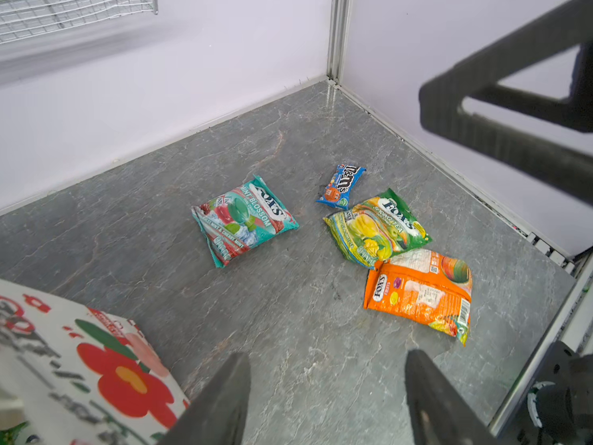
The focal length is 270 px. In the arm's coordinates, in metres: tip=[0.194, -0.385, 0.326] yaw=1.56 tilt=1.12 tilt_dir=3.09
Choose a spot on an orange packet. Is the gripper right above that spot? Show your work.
Orange packet: pixel (418, 295)
Going straight down, the gripper lands at: (301, 417)
Gap right in the picture: about 0.169 m
Gap up in the picture: about 0.137 m
Picture right, in the arm's axes = (cos(yaw), sin(yaw)) = (cos(1.56), sin(1.56)) = (0.011, 1.000)
Picture up, in the arm's axes = (-sin(yaw), cos(yaw)) = (-1.000, 0.011)
Move = gap right * picture right + gap up * picture up = 0.169 * (0.011, 1.000) + 0.137 * (-1.000, 0.011) = (-0.135, 0.171) m
Goal = tip + move = (0.194, -0.385) + (-0.135, 0.171) = (0.059, -0.214) m
Distance to move = sqrt((-0.135)^2 + 0.171^2) = 0.218 m
Lined up (within 0.02 m)? 0.218 >= 0.02, so no
